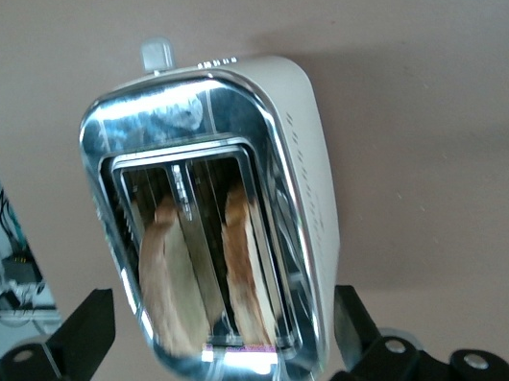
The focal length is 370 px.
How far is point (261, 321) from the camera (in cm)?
25.2
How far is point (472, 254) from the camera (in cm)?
39.2
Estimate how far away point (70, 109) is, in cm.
47.0
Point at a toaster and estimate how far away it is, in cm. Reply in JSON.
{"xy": [205, 155], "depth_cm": 23.5}
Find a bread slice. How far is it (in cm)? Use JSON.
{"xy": [250, 301], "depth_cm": 24.5}
